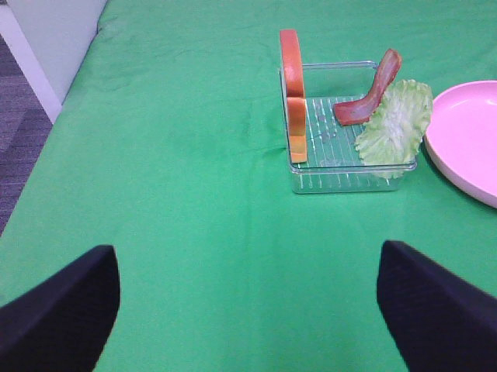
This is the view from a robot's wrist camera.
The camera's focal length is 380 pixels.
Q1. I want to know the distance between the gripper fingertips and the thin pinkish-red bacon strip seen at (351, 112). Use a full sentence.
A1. Right now, the thin pinkish-red bacon strip seen at (351, 112) is 44.0 cm from the gripper tips.

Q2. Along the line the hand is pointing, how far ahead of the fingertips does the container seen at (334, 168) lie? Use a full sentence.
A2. Projected onto the approach axis, the distance from the fingertips to the container seen at (334, 168) comes to 27.6 cm.

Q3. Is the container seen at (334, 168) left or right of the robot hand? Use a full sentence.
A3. The side of the gripper that the container seen at (334, 168) is on is the right.

